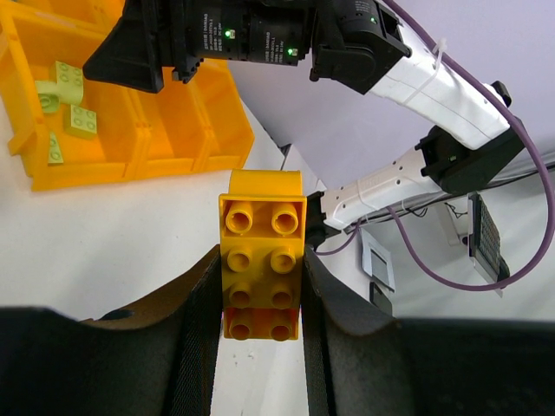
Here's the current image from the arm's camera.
Tell me which of pixel <132, 14> and pixel <180, 332> sits nearer to the lens.
pixel <180, 332>
Could you tell me how far apart pixel <125, 121> and pixel <354, 127> really are? Give it in centimetres. Number only.
55.1
camera to pixel <442, 204> longer than camera to pixel <231, 281>?
yes
Okay, pixel <354, 127> versus pixel <392, 250>: which one's closer to the camera?
pixel <354, 127>
Please report the distance between the lens and pixel <125, 121>. Give it in centimetres. Number only.
42.5
